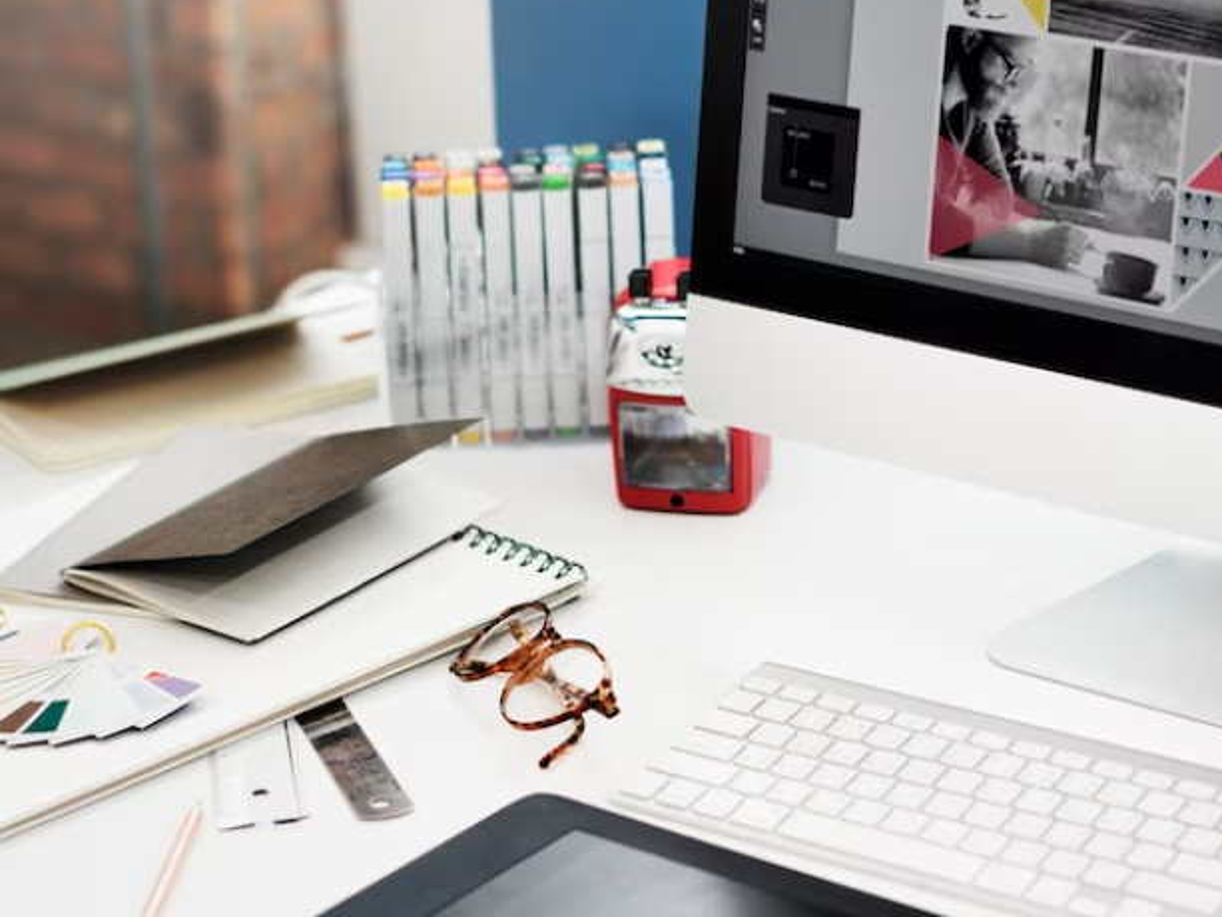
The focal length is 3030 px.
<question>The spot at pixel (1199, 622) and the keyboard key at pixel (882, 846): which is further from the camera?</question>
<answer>The spot at pixel (1199, 622).</answer>
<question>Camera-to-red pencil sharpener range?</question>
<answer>About 1.52 meters.</answer>
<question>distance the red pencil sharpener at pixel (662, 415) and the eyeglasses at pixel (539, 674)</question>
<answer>About 0.21 meters.</answer>
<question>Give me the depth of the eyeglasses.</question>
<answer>About 1.35 meters.</answer>
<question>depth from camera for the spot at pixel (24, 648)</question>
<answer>About 1.37 meters.</answer>
